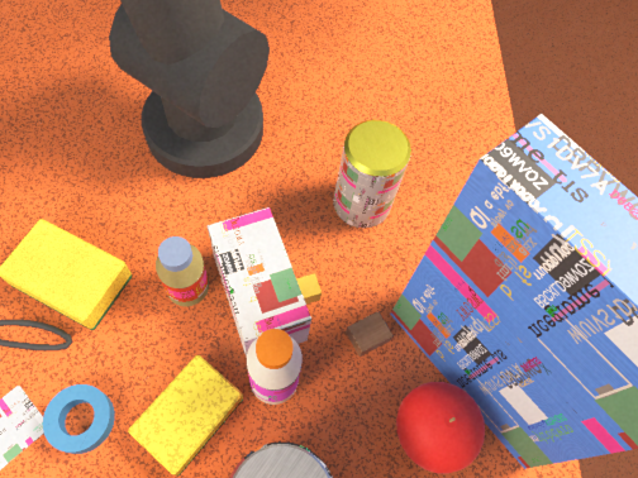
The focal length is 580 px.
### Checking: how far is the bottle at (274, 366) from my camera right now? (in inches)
18.2 in.

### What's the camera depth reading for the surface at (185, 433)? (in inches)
20.9 in.

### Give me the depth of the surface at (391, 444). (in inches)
22.3 in.

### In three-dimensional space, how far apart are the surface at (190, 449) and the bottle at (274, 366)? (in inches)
5.3 in.

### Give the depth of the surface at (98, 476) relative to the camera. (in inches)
21.1 in.

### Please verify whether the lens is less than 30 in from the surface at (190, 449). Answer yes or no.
Yes.

